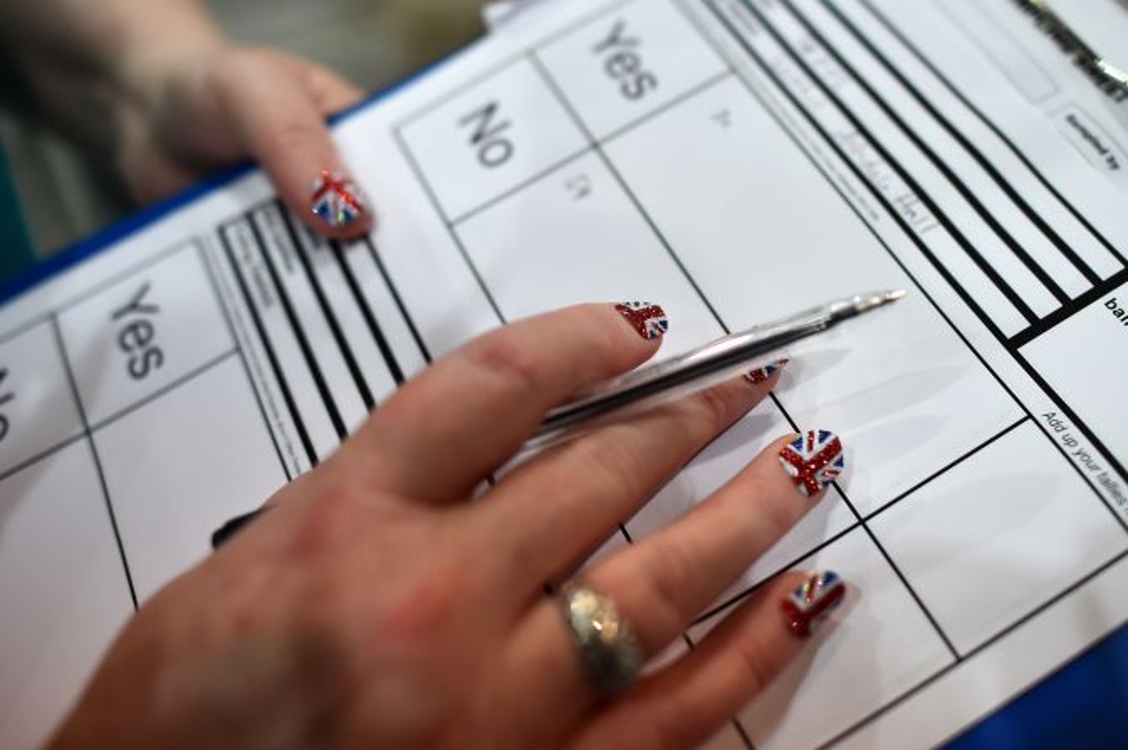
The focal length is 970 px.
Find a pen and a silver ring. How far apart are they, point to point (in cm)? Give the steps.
Pen: at (675, 375), depth ~ 18.3 cm
Silver ring: at (601, 640), depth ~ 16.6 cm
Offset in the image plane ~ 4.8 cm
Depth offset = 18.3 - 16.6 = 1.7 cm
Distance = sqrt(offset in the image plane**2 + depth offset**2) = sqrt(4.8**2 + 1.7**2) = 5.1 cm
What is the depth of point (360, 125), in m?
0.254
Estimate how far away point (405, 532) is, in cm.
16.4
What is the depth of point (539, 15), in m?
0.256
